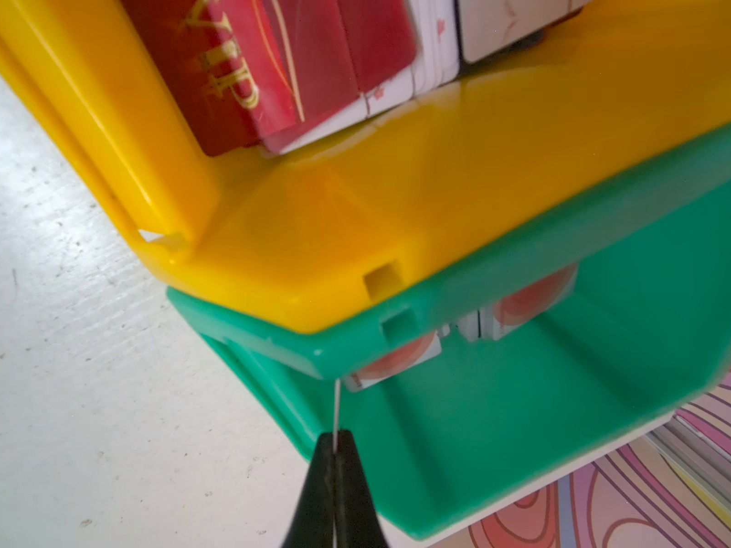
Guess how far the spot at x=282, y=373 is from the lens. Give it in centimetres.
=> ~10.2 cm
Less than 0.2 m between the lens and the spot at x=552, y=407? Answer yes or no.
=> yes
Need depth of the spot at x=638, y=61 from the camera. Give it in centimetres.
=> ~7.7 cm
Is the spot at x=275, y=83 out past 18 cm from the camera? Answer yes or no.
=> no
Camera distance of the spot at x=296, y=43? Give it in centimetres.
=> ~8.4 cm
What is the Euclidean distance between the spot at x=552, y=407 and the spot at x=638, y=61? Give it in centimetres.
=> ~12.2 cm
